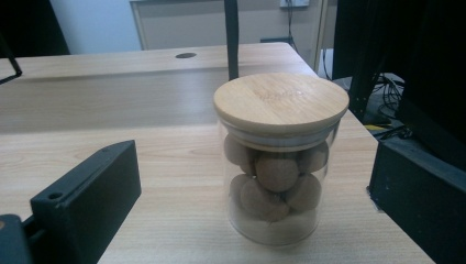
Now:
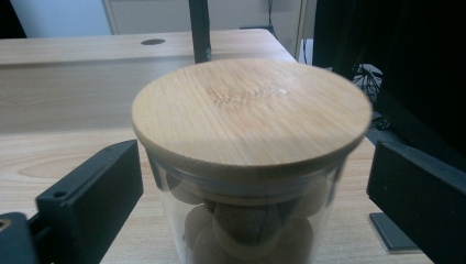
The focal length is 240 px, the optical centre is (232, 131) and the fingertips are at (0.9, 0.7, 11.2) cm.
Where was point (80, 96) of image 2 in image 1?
[132, 101]
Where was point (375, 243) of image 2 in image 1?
[369, 206]
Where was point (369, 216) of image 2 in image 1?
[366, 188]
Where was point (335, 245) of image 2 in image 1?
[339, 206]
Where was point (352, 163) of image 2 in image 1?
[355, 152]
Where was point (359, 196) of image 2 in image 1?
[360, 176]
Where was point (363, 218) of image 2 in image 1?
[361, 190]
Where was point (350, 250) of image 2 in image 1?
[349, 209]
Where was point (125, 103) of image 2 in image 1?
[169, 107]
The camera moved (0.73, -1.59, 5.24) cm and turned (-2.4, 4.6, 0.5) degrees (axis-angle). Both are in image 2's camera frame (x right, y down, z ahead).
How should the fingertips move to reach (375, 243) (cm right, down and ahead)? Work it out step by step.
Same point in image 1: (369, 206)
Lens distortion: small
Corrected for the turn = (369, 206) rotated by (2.4, -4.6, -0.5) degrees = (344, 191)
Disparity in y = 191 - 243 = -52 px
Pixels from centre = 191 - 131 = 60 px
Depth = (focal length × move down - pixels from centre × move ahead) / disparity = (240 × (-1.59) - 60 × 5.24) / (-52) = (-381.6 - 314.4) / (-52) = -696 / (-52) = 13.4 cm
Right of the camera = (x - centre x) × depth / focal length = (375 - 232) × 13.4 / 240 = 8.0 cm
Down from the camera = (y - centre y) × depth / focal length = (243 - 131) × 13.4 / 240 = 6.3 cm
From the fingertips = (right, down, depth) - fingertips = (8.0, 6.3, 13.4) - (0.9, 0.7, 11.2) = (7.1, 5.6, 2.2) cm
Would closing now pinch that exact spot? no
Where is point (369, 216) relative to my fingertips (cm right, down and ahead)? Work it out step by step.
Same point in image 1: (366, 188)
Lens distortion: small
Corrected for the turn = (366, 188) rotated by (2.4, -4.6, -0.5) degrees = (341, 174)
Disparity in y = 174 - 216 = -42 px
Pixels from centre = 174 - 131 = 43 px
Depth = (focal length × move down - pixels from centre × move ahead) / disparity = (240 × (-1.59) - 43 × 5.24) / (-42) = (-381.6 - 225.32) / (-42) = -606.92 / (-42) = 14.5 cm
Right of the camera = (x - centre x) × depth / focal length = (369 - 232) × 14.5 / 240 = 8.3 cm
Down from the camera = (y - centre y) × depth / focal length = (216 - 131) × 14.5 / 240 = 5.1 cm
From the fingertips = (right, down, depth) - fingertips = (8.3, 5.1, 14.5) - (0.9, 0.7, 11.2) = (7.4, 4.4, 3.3) cm
Would closing now pinch that exact spot? no
